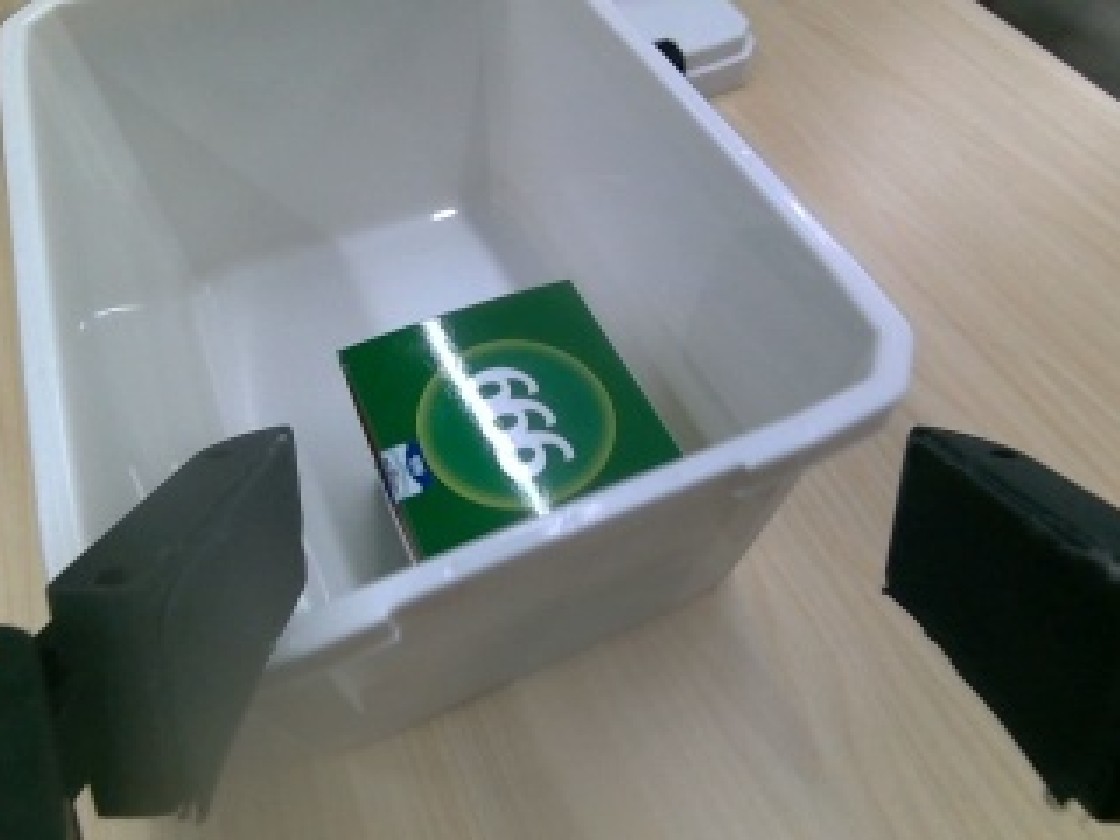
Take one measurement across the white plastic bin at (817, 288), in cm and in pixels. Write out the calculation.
Actual size: about 18.6 cm
Edge pixels: (27, 387), (900, 317)
Size in pixels = sqrt((900 - 27)^2 + (387 - 317)^2) = 876 px
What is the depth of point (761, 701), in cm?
24.9
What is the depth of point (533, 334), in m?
0.23
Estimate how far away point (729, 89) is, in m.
0.43
